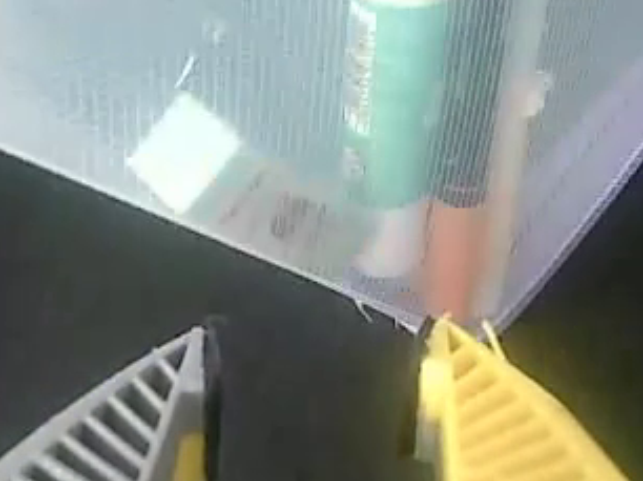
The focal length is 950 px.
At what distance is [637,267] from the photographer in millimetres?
254

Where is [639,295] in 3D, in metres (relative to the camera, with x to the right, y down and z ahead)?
(0.083, 0.014, 0.250)

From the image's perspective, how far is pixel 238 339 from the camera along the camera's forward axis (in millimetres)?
335

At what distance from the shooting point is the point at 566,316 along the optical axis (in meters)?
0.26

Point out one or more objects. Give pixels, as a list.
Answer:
- orange pen (494,15)
- white eraser (223,173)

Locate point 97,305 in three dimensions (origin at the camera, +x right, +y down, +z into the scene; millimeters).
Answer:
(-89, 26, 380)

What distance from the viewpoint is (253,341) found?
0.33 meters

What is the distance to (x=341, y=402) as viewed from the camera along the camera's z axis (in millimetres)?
296

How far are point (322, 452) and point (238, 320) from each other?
68 millimetres

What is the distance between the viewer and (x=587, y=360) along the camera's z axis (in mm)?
250

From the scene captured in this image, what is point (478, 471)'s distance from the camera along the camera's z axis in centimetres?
10.0

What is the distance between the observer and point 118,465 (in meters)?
0.10
